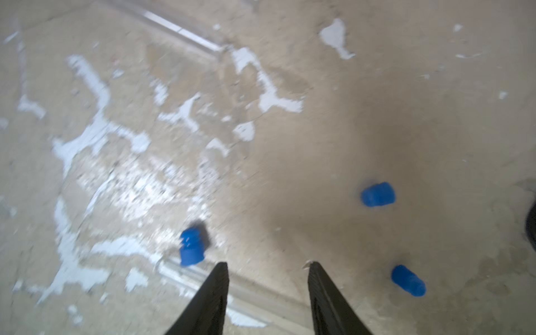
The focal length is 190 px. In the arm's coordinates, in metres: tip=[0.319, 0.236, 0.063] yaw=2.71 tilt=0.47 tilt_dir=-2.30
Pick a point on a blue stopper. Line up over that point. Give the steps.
Blue stopper: at (404, 278)
Spot straight below the gripper: (258, 235)
Gap right in the picture ≈ 0.120 m
Gap up in the picture ≈ -0.034 m
Picture right, in the arm's axes = (cos(yaw), sin(yaw)) = (cos(2.71), sin(2.71)) = (-0.908, 0.418)
Picture up, in the arm's axes = (-sin(yaw), cos(yaw)) = (-0.418, -0.908)
Move = gap right · picture right + gap up · picture up = 0.120 · (-0.908, 0.418) + (-0.034) · (-0.418, -0.908) = (-0.095, 0.081) m
Goal = tip + move = (0.319, 0.236) + (-0.095, 0.081) = (0.224, 0.317) m
Distance to move = √((-0.095)² + 0.081²) = 0.125 m
Lined up to begin with (within 0.02 m)? 0.125 ≥ 0.02, so no
